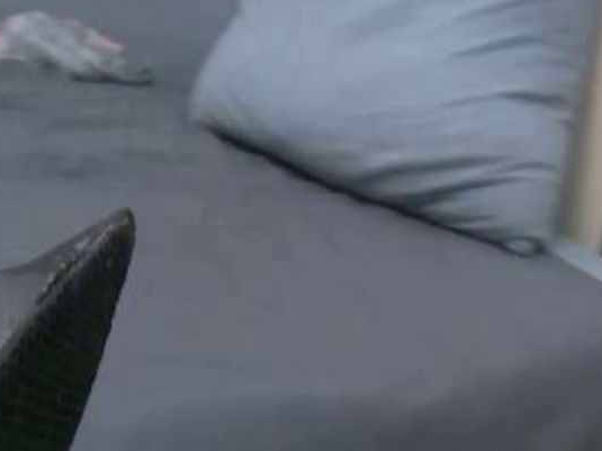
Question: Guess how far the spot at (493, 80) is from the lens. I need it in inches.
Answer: 29.8 in from the camera.

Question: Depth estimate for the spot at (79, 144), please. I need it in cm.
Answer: Looks like 79.1 cm.

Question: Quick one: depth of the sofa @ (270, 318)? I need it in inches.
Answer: Approximately 19.2 in.

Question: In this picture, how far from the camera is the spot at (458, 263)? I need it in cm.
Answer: Approximately 66.8 cm.

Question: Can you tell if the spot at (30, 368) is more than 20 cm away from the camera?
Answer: No.

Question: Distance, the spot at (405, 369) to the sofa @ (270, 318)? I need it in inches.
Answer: Estimated: 4.8 in.

